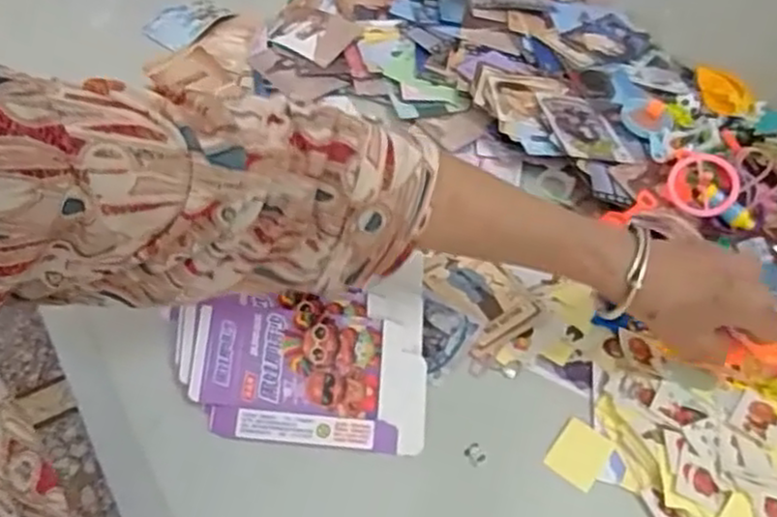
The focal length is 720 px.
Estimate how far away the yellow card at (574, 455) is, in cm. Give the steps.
Edge pixels: (595, 430), (562, 478)
Physical size ~ 3.7 cm
Apparent size = sqrt((595 - 562)**2 + (478 - 430)**2) = 58 px
Distance from the camera = focal length * physical size / apparent size = 720 * 3.7 / 58 = 45.9 cm
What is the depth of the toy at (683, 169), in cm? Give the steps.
Edge pixels: (665, 184), (740, 184)
Physical size ~ 5.9 cm
Apparent size = 740 - 665 = 75 px
Distance from the camera = focal length * physical size / apparent size = 720 * 5.9 / 75 = 56.6 cm
